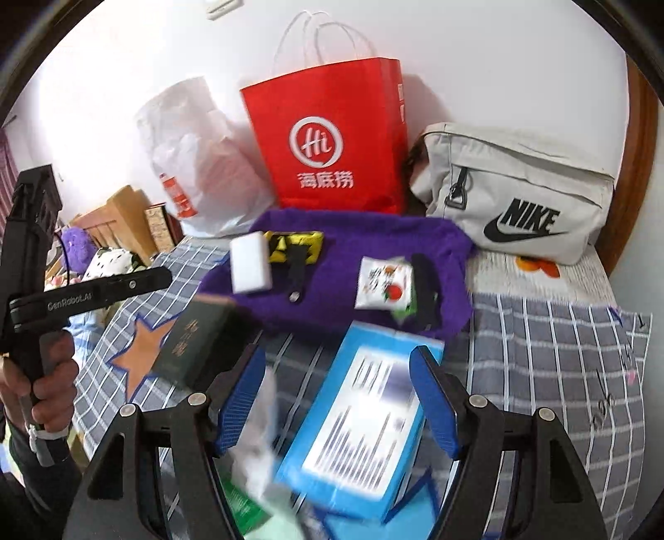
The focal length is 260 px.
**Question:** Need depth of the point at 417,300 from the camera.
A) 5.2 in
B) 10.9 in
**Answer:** B)

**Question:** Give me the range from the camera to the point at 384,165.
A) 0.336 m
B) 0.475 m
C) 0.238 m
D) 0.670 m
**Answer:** A)

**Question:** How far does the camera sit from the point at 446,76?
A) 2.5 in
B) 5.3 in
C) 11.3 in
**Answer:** C)

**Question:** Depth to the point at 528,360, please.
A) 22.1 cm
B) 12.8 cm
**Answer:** A)

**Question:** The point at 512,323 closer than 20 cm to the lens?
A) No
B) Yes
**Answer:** A)

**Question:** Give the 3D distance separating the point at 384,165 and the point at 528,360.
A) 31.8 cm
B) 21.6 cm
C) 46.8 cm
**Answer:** A)

